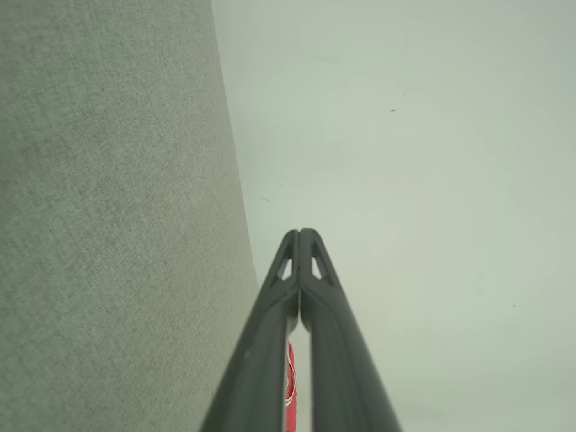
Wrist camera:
Of the surface at (190, 381) and the surface at (489, 256), the one nearer the lens is the surface at (190, 381).
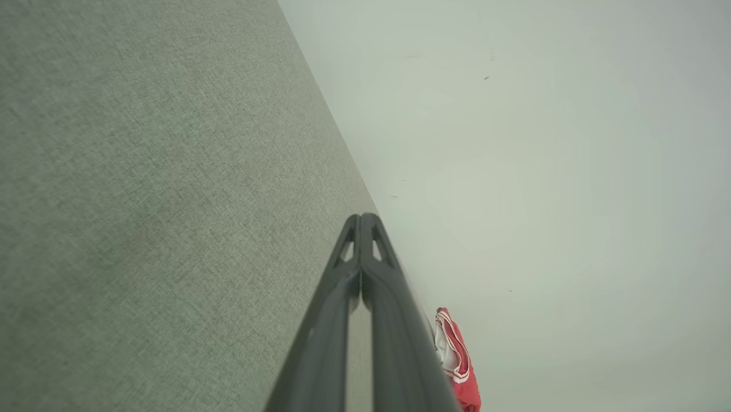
Of the surface at (424, 132) and the surface at (203, 164), the one nearer the lens is the surface at (203, 164).
